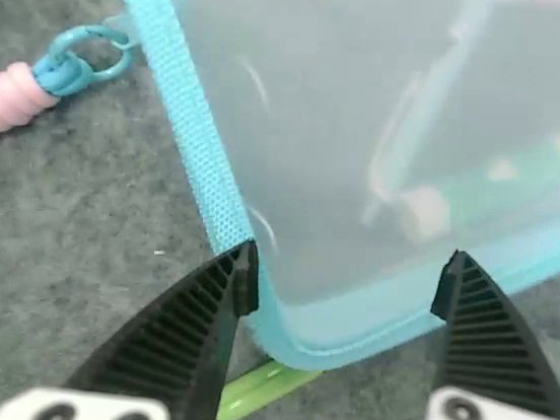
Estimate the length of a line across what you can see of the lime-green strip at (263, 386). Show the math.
Physical size ≈ 1.3 cm
Edge pixels: (254, 369), (272, 402)
Size in pixels = √((272 - 254)² + (402 - 369)²) = 38 px
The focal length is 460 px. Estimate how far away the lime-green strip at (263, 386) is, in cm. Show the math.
Distance from the camera = focal length × physical size / size in pixels = 460 × 1.3 / 38 = 15.7 cm
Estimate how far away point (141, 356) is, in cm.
8.8
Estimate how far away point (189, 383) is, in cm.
8.3
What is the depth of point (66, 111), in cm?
14.4
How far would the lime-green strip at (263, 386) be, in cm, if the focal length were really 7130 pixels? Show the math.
Distance from the camera = focal length × physical size / size in pixels = 7130 × 1.3 / 38 = 243.9 cm
